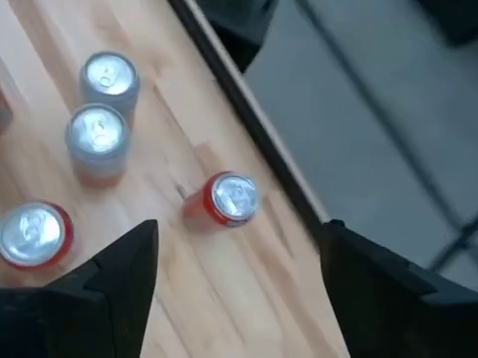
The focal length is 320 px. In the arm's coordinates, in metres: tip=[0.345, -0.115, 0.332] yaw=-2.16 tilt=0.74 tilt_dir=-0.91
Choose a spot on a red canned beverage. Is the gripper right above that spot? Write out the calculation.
Red canned beverage: at (221, 207)
Spot straight below the gripper: (146, 277)
Error right in the picture ≈ 0.063 m
Error up in the picture ≈ 0.068 m
Picture right, in the arm's axes = (cos(yaw), sin(yaw)) = (cos(-2.16), sin(-2.16)) = (-0.556, -0.831)
Picture up, in the arm's axes = (-sin(yaw), cos(yaw)) = (0.831, -0.556)
Move = error right × picture right + error up × picture up = 0.063 × (-0.556, -0.831) + 0.068 × (0.831, -0.556) = (0.021, -0.090) m
Goal = tip + move = (0.345, -0.115) + (0.021, -0.090) = (0.366, -0.205) m
Distance to move = √(0.021² + (-0.090)²) = 0.092 m
Lined up (within 0.02 m)? 0.092 ≥ 0.02, so no
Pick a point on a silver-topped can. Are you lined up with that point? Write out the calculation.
Silver-topped can: at (111, 81)
Spot straight below the gripper: (146, 277)
Error right in the picture ≈ -0.065 m
Error up in the picture ≈ 0.194 m
Picture right, in the arm's axes = (cos(yaw), sin(yaw)) = (cos(-2.16), sin(-2.16)) = (-0.556, -0.831)
Picture up, in the arm's axes = (-sin(yaw), cos(yaw)) = (0.831, -0.556)
Move = error right × picture right + error up × picture up = -0.065 × (-0.556, -0.831) + 0.194 × (0.831, -0.556) = (0.197, -0.054) m
Goal = tip + move = (0.345, -0.115) + (0.197, -0.054) = (0.542, -0.169) m
Distance to move = √(0.197² + (-0.054)²) = 0.204 m
Lined up (within 0.02 m)? 0.204 ≥ 0.02, so no
